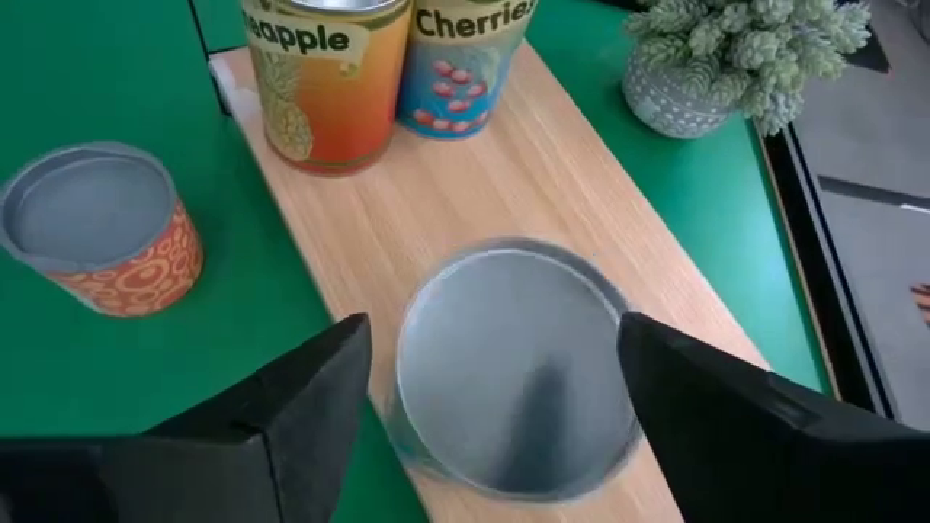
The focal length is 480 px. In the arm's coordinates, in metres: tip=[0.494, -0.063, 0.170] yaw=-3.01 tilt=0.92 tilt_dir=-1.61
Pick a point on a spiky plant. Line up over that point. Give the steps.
Spiky plant: at (750, 45)
Going straight down, the gripper lands at: (481, 371)
Gap right in the picture ≈ 0.170 m
Gap up in the picture ≈ 0.211 m
Picture right, in the arm's axes = (cos(yaw), sin(yaw)) = (cos(-3.01), sin(-3.01)) = (-0.991, -0.131)
Picture up, in the arm's axes = (-sin(yaw), cos(yaw)) = (0.131, -0.991)
Move = gap right · picture right + gap up · picture up = 0.170 · (-0.991, -0.131) + 0.211 · (0.131, -0.991) = (-0.141, -0.231) m
Goal = tip + move = (0.494, -0.063) + (-0.141, -0.231) = (0.353, -0.294) m
Length of the move = √((-0.141)² + (-0.231)²) = 0.271 m
Lined up before the move (within 0.02 m)? 0.271 ≥ 0.02, so no
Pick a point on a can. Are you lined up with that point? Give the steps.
Can: at (327, 44)
Going straight down, the gripper lands at: (481, 371)
Gap right in the picture ≈ -0.057 m
Gap up in the picture ≈ 0.113 m
Picture right, in the arm's axes = (cos(yaw), sin(yaw)) = (cos(-3.01), sin(-3.01)) = (-0.991, -0.131)
Picture up, in the arm's axes = (-sin(yaw), cos(yaw)) = (0.131, -0.991)
Move = gap right · picture right + gap up · picture up = -0.057 · (-0.991, -0.131) + 0.113 · (0.131, -0.991) = (0.071, -0.105) m
Goal = tip + move = (0.494, -0.063) + (0.071, -0.105) = (0.565, -0.168) m
Length of the move = √(0.071² + (-0.105)²) = 0.127 m
Lined up (within 0.02 m)? 0.127 ≥ 0.02, so no
